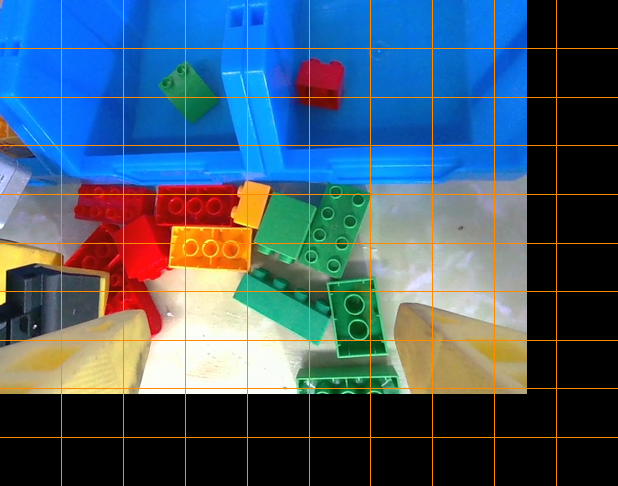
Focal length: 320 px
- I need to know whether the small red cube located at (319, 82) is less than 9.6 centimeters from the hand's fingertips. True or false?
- False
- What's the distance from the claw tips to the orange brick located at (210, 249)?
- 15.3 centimeters
